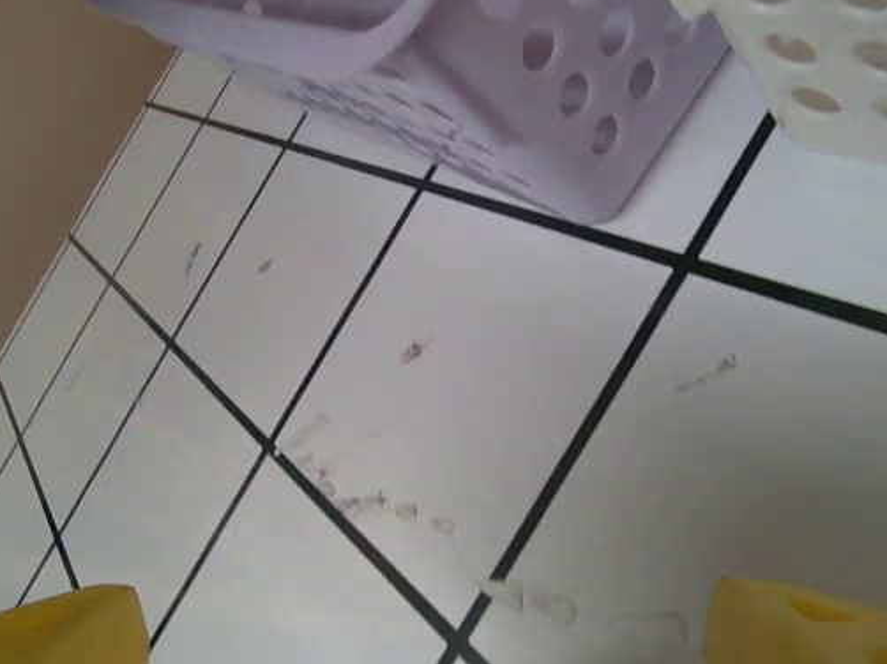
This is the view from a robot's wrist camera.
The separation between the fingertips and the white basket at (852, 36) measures 103 mm.
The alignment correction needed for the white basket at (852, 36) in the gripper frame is 62 mm right and 70 mm up.
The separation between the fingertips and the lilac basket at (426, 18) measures 93 mm.
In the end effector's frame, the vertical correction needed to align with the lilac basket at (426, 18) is 72 mm up.
